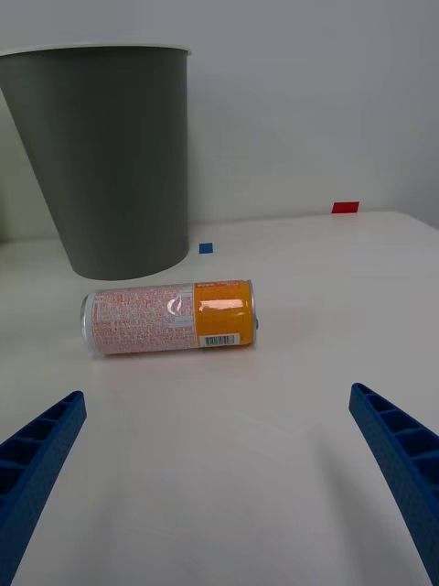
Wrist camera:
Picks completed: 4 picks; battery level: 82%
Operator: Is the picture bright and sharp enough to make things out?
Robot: Yes, the scene is evenly lit and mostly clear, though the fine print is too small to read.
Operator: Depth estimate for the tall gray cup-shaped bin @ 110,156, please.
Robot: About 348 mm from the camera.
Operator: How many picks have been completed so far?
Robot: 4 picks have been completed.
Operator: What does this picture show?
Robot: It shows a gripper's view of a drink can lying on its side in front of a gray bin on a white surface.
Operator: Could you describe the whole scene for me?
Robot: A white surface holds a tall dark gray container that widens toward the top, with an orange and pale pink can lying on its side in front of it. Small blue and red markers can be seen farther back, near a plain light wall. Two blue gripper fingers reach in from the left and right edges.
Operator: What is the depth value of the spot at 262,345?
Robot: The camera is 299 mm from the spot at 262,345.
